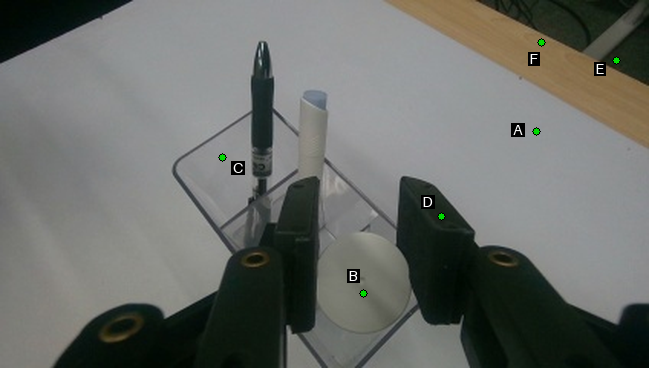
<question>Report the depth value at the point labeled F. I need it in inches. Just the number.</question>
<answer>14.4</answer>
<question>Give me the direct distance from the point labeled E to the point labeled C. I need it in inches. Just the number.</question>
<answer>65.2</answer>
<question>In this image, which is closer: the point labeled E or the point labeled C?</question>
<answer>point labeled C</answer>
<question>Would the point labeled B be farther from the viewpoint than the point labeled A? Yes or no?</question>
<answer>No.</answer>
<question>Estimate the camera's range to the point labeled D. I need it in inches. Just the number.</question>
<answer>3.1</answer>
